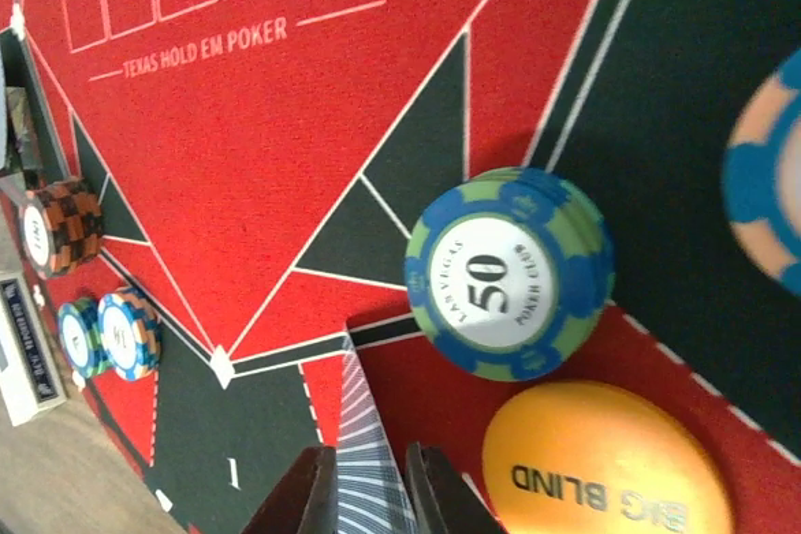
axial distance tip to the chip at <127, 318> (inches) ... 5
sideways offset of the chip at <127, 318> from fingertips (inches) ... 4 to the left
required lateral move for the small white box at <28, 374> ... left
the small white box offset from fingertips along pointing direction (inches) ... 8
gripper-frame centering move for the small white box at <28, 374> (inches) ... 8 to the left and 5 down
